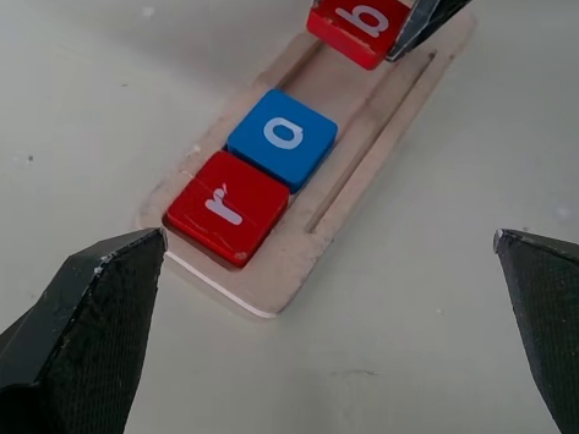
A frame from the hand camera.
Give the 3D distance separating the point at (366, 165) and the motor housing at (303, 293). No motor housing in view, so I can't say.
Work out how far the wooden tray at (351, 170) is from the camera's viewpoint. 17.6 cm
